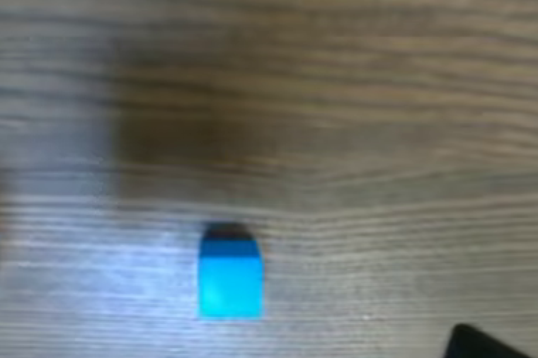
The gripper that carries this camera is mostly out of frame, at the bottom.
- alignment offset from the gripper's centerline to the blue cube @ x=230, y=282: 0.7 cm to the right, 4.1 cm down
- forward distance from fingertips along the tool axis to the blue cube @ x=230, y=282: 7.6 cm
